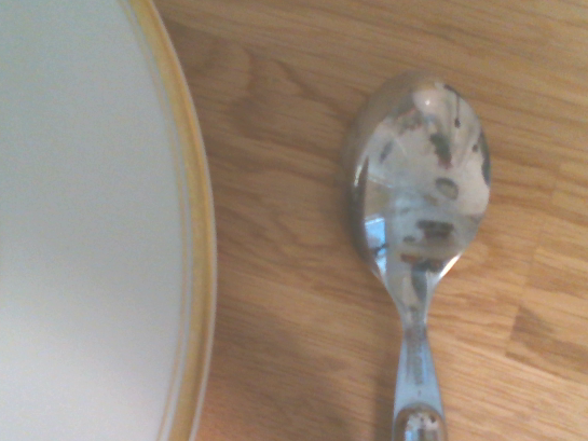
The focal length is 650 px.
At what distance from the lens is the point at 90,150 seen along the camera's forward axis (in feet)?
0.43

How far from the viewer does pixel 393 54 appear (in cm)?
16.6

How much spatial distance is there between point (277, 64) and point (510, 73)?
5.9 cm

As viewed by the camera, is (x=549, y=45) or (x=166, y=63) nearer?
(x=166, y=63)

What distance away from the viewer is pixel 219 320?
15.3cm

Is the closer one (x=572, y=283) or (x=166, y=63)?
(x=166, y=63)

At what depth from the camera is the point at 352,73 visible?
16.4cm

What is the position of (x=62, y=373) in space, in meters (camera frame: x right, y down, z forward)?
(-0.045, 0.030, 0.127)

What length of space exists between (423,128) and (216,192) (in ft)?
0.17

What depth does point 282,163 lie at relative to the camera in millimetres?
159

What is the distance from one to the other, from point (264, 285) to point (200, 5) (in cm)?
7.2

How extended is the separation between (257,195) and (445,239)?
45 millimetres

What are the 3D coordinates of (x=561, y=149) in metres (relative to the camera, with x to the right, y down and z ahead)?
(0.066, -0.018, 0.165)

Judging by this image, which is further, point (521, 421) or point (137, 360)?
point (521, 421)

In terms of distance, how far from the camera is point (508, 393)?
0.508 ft

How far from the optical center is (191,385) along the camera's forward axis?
12.6 cm

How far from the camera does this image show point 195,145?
132 millimetres

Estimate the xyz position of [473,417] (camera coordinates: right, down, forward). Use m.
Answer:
(0.041, 0.046, 0.153)

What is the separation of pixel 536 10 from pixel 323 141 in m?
0.07

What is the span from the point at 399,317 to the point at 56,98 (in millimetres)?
88

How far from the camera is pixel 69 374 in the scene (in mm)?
127
